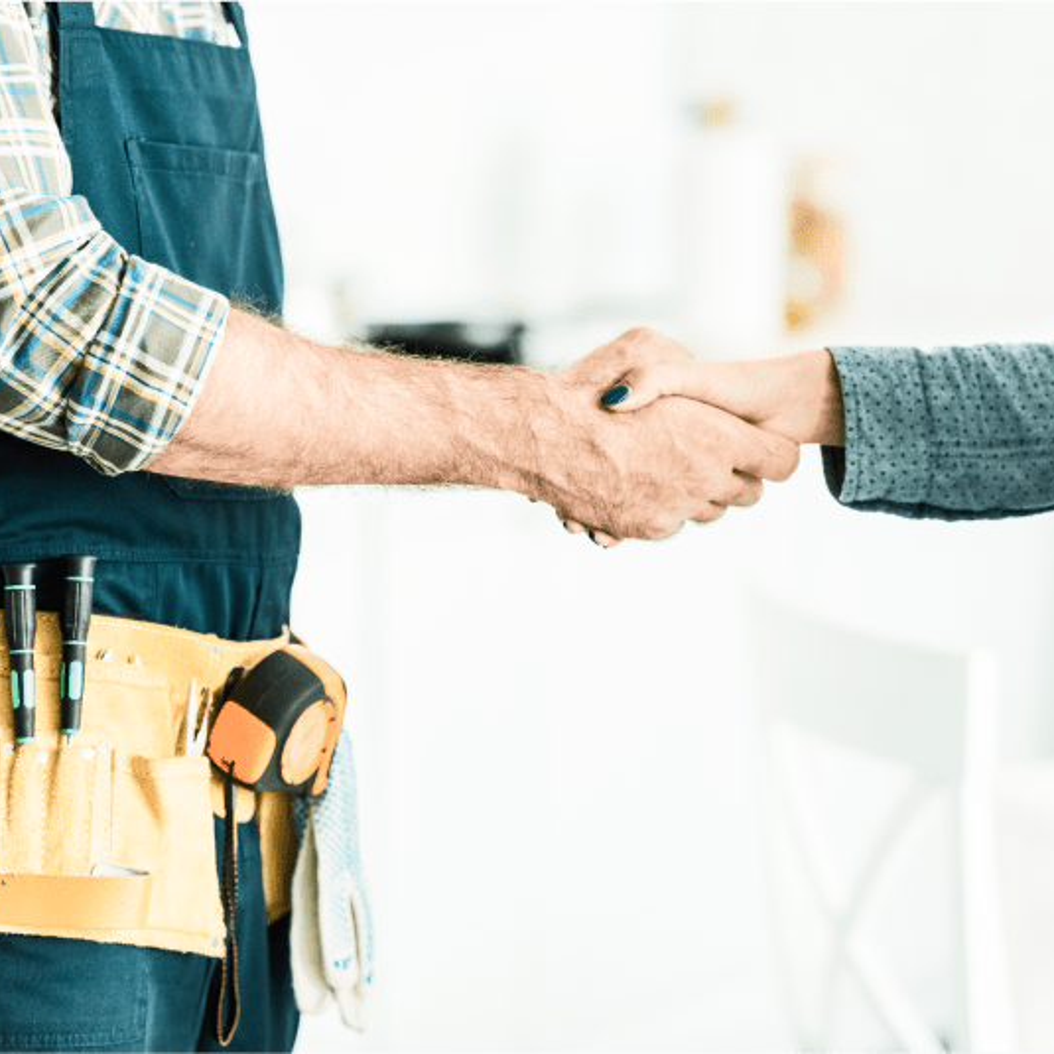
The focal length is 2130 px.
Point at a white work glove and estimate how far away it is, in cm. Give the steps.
Pixel: (331, 897)
Edge pixels: (343, 731), (351, 1027)
Size in pixels = sqrt((351 - 343)^2 + (1027 - 731)^2) = 296 px
Actual size: about 20.9 cm
Distance from the camera = focal length * actual size / size in pixels = 2130 * 20.9 / 296 = 150.4 cm
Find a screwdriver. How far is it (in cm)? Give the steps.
Pixel: (75, 641)
Edge pixels: (67, 745), (79, 556)
Size in pixels = sqrt((79 - 67)^2 + (745 - 556)^2) = 189 px
Actual size: about 11.8 cm
Distance from the camera = focal length * actual size / size in pixels = 2130 * 11.8 / 189 = 133.0 cm
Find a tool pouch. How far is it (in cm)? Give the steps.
Pixel: (111, 796)
Edge pixels: (95, 619), (127, 942)
Size in pixels = sqrt((127 - 95)^2 + (942 - 619)^2) = 325 px
Actual size: about 20.5 cm
Distance from the camera = focal length * actual size / size in pixels = 2130 * 20.5 / 325 = 134.4 cm
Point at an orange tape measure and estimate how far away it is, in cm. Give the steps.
Pixel: (280, 724)
Edge pixels: (247, 787), (318, 657)
Size in pixels = sqrt((318 - 247)^2 + (787 - 657)^2) = 148 px
Actual size: about 9.8 cm
Distance from the camera = focal length * actual size / size in pixels = 2130 * 9.8 / 148 = 141.0 cm
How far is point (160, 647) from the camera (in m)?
1.38
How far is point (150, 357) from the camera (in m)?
1.25
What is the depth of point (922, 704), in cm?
157.1
